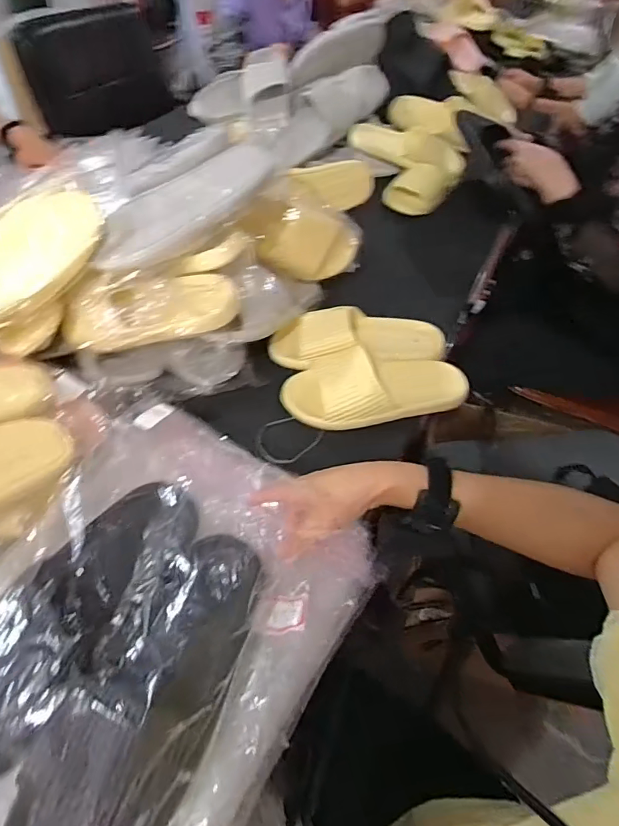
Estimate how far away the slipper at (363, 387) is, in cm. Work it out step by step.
Edges: (281, 405), (458, 369)
True span across the view ≈ 23.8 cm
Span in the image = √((458 - 281)² + (405 - 369)²) = 181 px
Focal length ≈ 490 px
Depth = focal length · true span / span in the image = 490 · 23.8 / 181 = 64.4 cm
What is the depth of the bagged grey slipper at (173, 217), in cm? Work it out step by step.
Edges: (94, 263), (276, 166)
True span across the view ≈ 25.9 cm
Span in the image = √((276 - 94)² + (263 - 166)²) = 206 px
Depth = focal length · true span / span in the image = 490 · 25.9 / 206 = 61.6 cm
